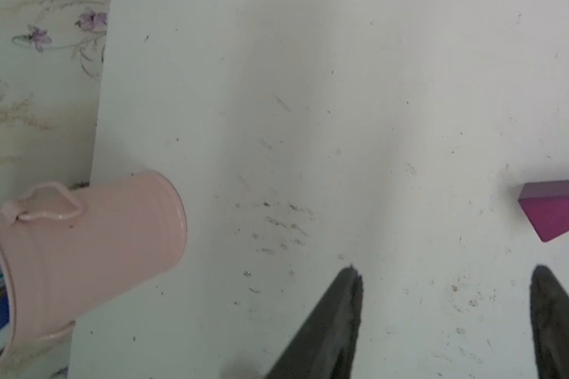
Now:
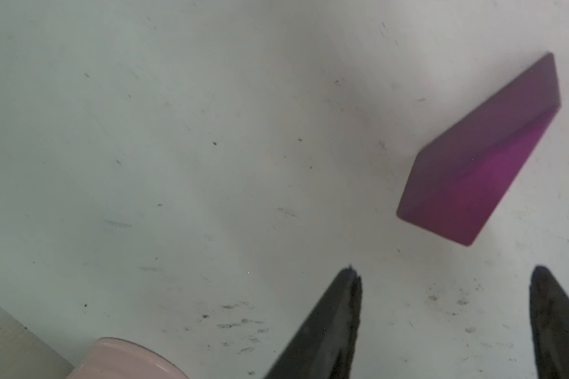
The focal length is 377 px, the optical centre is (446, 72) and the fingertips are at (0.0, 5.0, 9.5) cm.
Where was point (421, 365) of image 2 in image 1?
[397, 344]
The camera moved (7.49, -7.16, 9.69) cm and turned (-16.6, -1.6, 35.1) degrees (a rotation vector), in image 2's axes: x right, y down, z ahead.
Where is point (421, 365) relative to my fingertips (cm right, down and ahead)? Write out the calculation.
Match in image 1: (397, 344)
Lens distortion: small
Corrected for the turn = (397, 344) rotated by (16.6, 1.6, -35.1) degrees = (526, 189)
Disparity in y = 189 − 365 = -176 px
Pixels from centre = 189 − 72 = 117 px
Depth = (focal length × move down − pixels from centre × move ahead) ÷ disparity = (377 × (-7.16) − 117 × 9.69) ÷ (-176) = (-2699.32 − 1133.73) ÷ (-176) = -3833.05 ÷ (-176) = 21.8 cm
Right of the camera ≈ -1.5 cm
Down from the camera ≈ 15.9 cm
Offset = (right, down, depth) − fingertips = (-1.5, 15.9, 21.8) − (0.0, 5.0, 9.5) = (-1.5, 10.9, 12.3) cm
Between the fingers? no
